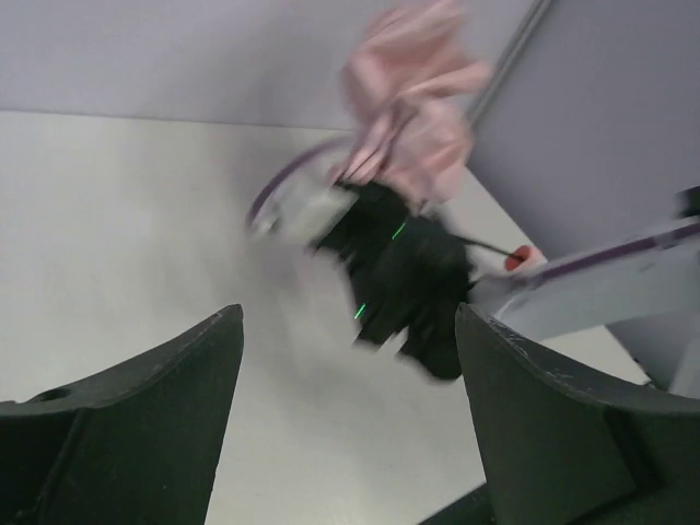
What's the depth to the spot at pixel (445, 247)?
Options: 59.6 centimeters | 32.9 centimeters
32.9 centimeters
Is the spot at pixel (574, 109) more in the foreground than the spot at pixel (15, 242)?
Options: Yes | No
No
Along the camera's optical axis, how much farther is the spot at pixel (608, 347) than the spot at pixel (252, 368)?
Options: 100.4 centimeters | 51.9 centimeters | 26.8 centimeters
26.8 centimeters
